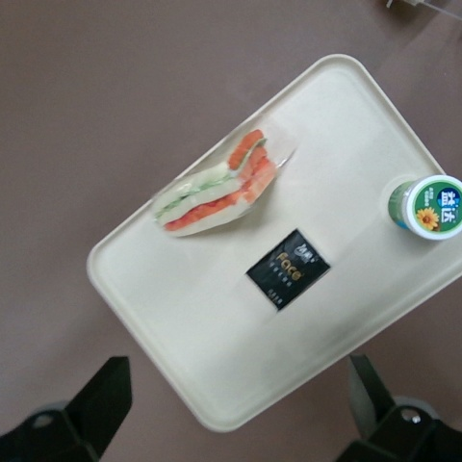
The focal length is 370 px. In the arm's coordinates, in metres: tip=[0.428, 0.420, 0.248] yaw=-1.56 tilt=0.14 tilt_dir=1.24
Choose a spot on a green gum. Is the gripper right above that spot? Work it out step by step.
Green gum: at (429, 207)
Spot straight below the gripper: (287, 265)
Error right in the picture: about 0.125 m
Error up in the picture: about 0.057 m
Picture right, in the arm's axes = (cos(yaw), sin(yaw)) = (cos(-1.56), sin(-1.56)) = (0.011, -1.000)
Picture up, in the arm's axes = (-sin(yaw), cos(yaw)) = (1.000, 0.011)
Move = error right * picture right + error up * picture up = 0.125 * (0.011, -1.000) + 0.057 * (1.000, 0.011) = (0.058, -0.124) m
Target = tip + move = (0.428, 0.420) + (0.058, -0.124) = (0.486, 0.296) m
Length of the move = sqrt(0.058^2 + (-0.124)^2) = 0.137 m
Lined up (within 0.02 m)? 0.137 >= 0.02, so no
